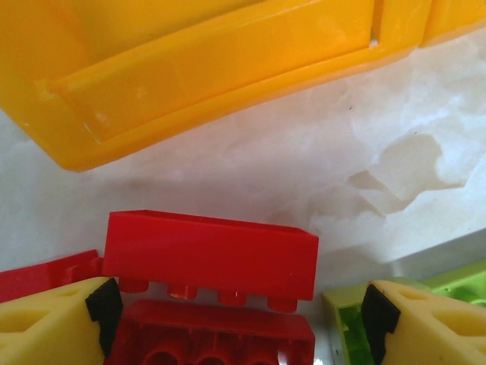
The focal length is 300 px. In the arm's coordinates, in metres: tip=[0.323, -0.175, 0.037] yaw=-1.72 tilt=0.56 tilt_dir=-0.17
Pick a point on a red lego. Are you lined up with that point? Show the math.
Red lego: pixel (237, 258)
Going straight down, the gripper lands at: (240, 294)
Gap right in the image ≈ -0.002 m
Gap up in the image ≈ 0.012 m
Image right, in the arm's axes = (cos(yaw), sin(yaw)) = (cos(-1.72), sin(-1.72)) = (-0.149, -0.989)
Image up, in the arm's axes = (-sin(yaw), cos(yaw)) = (0.989, -0.149)
Move = gap right × image right + gap up × image up = -0.002 × (-0.149, -0.989) + 0.012 × (0.989, -0.149) = (0.012, 0.000) m
Goal = tip + move = (0.323, -0.175) + (0.012, 0.000) = (0.335, -0.175) m
Distance to move = √(0.012² + 0.000²) = 0.012 m
Lined up (within 0.02 m)? 0.012 < 0.02, so yes
